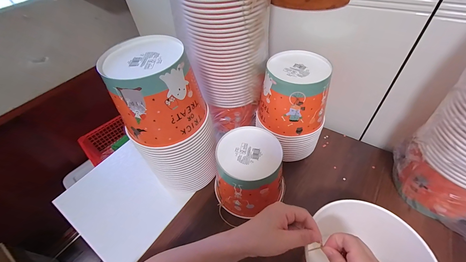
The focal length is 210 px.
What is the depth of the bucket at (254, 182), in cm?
44.8
